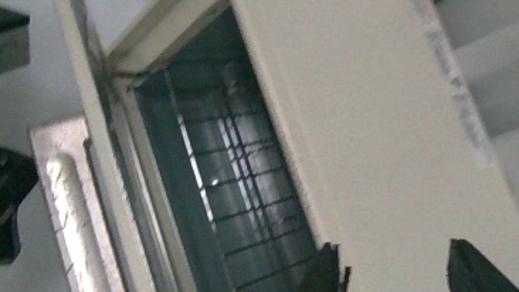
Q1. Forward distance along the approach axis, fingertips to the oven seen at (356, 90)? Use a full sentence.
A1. The forward offset of the oven seen at (356, 90) from the gripper's fingertips along the gripper's pointing direction is 230 mm.

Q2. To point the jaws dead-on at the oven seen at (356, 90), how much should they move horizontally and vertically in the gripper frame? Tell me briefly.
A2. It's 9 mm to the right and 82 mm down.

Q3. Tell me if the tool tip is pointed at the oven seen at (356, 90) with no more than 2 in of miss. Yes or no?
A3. No

